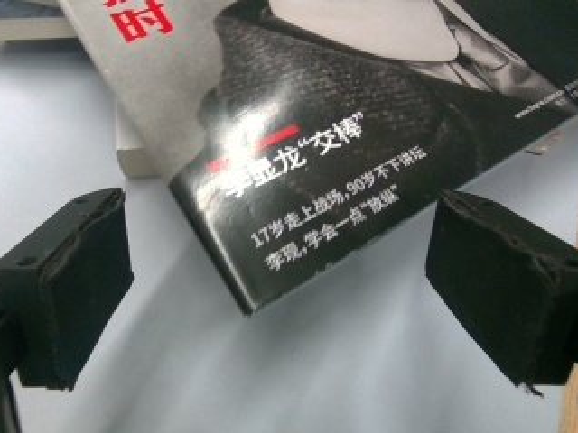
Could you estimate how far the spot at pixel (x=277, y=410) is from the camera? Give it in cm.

About 11.0 cm

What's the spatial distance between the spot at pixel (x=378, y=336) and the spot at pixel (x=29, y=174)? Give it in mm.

About 130 mm

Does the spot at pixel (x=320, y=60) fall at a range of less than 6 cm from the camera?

No

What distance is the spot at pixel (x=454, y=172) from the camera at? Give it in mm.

About 111 mm

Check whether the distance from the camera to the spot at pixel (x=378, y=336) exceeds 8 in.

No

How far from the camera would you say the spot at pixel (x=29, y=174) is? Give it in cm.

About 13.0 cm

